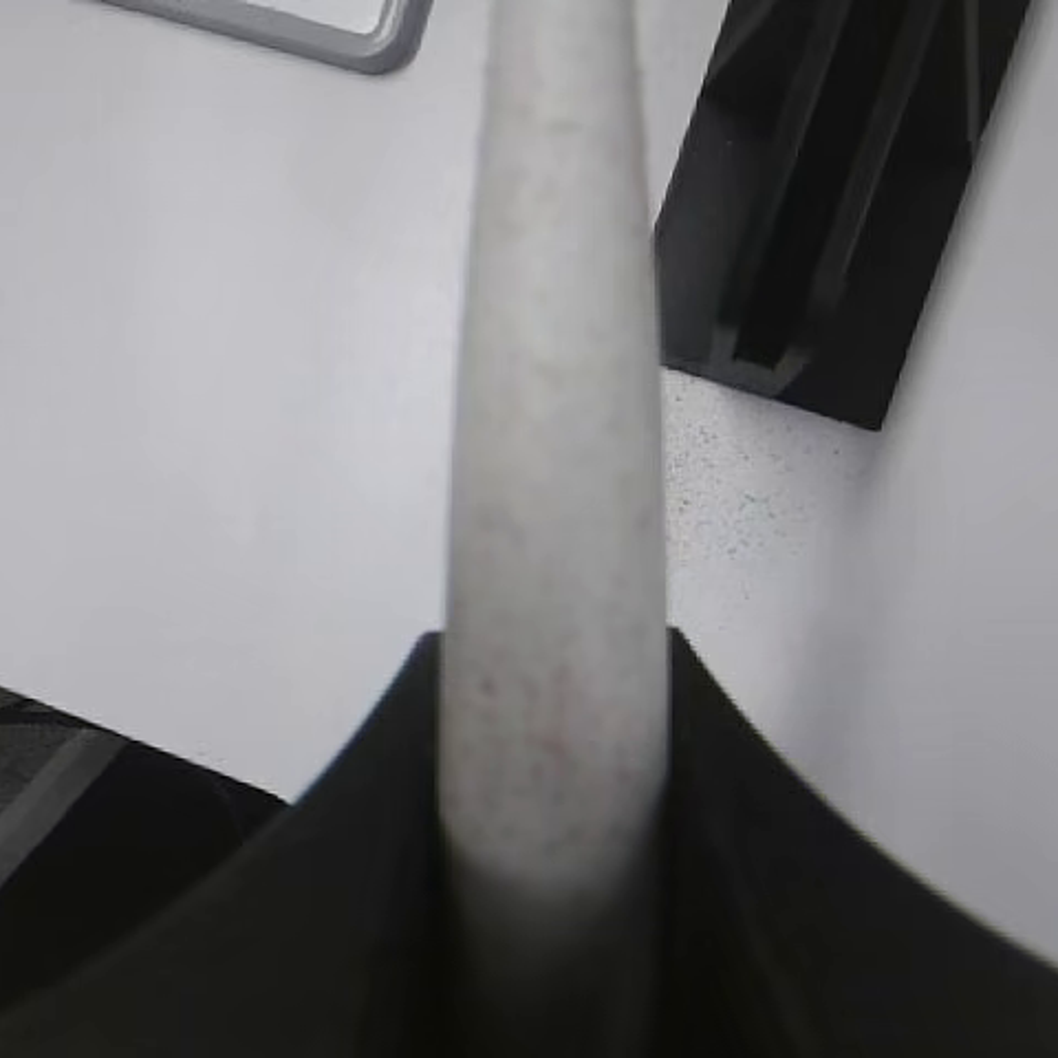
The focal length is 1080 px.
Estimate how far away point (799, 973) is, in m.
0.062
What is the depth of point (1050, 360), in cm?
30.0
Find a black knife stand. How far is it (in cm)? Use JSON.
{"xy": [825, 199], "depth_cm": 18.7}
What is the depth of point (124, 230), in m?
0.340
